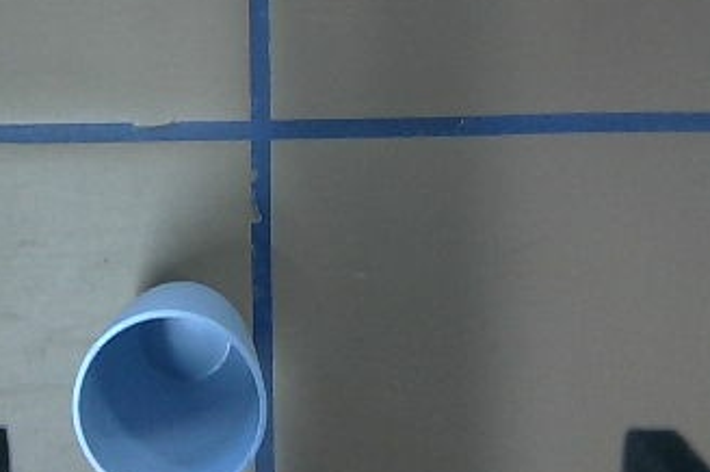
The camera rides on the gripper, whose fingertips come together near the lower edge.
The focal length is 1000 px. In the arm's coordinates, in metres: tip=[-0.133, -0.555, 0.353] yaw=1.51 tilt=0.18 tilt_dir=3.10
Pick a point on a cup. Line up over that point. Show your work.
Cup: pixel (174, 405)
Going straight down, the gripper lands at: (265, 254)
Offset right in the image ≈ -0.047 m
Offset up in the image ≈ -0.070 m
Image right, in the arm's axes = (cos(yaw), sin(yaw)) = (cos(1.51), sin(1.51)) = (0.061, 0.998)
Image up, in the arm's axes = (-sin(yaw), cos(yaw)) = (-0.998, 0.061)
Move = offset right × image right + offset up × image up = -0.047 × (0.061, 0.998) + (-0.070) × (-0.998, 0.061) = (0.067, -0.051) m
Target = tip + move = (-0.133, -0.555) + (0.067, -0.051) = (-0.066, -0.606) m
Length of the move = √(0.067² + (-0.051)²) = 0.084 m
Lined up already (within 0.02 m)? 0.084 ≥ 0.02, so no
